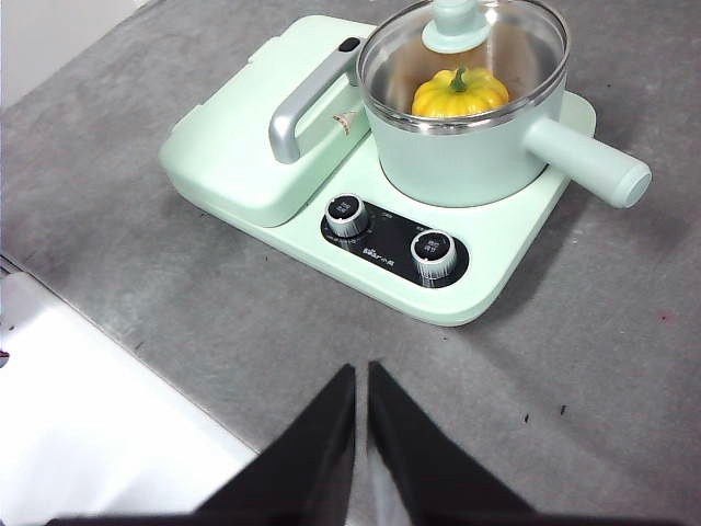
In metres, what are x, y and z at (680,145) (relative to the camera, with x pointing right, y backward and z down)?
(0.296, -0.457, -0.107)

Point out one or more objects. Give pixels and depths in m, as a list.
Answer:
- yellow pumpkin [460, 92]: 0.404 m

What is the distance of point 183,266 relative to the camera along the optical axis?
1.673 feet

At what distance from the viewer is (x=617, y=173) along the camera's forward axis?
31.0 cm

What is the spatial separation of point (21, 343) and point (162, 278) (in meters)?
0.151

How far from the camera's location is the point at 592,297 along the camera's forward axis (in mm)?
394

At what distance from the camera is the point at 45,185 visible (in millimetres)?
643

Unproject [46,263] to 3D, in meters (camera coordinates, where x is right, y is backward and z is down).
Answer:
(-0.352, -0.559, 0.002)

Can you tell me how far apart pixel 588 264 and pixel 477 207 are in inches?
4.16

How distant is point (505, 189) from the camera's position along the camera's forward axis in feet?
1.279

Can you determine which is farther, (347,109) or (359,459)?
(347,109)

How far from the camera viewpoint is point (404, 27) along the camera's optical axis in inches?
16.06

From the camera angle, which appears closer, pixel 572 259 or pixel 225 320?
pixel 572 259

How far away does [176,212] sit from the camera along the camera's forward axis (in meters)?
0.559

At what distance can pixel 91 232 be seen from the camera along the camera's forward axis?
57.1cm

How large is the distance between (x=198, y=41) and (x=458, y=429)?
69.3 cm

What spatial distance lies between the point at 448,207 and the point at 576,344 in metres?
0.144

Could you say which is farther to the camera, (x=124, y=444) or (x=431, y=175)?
(x=124, y=444)
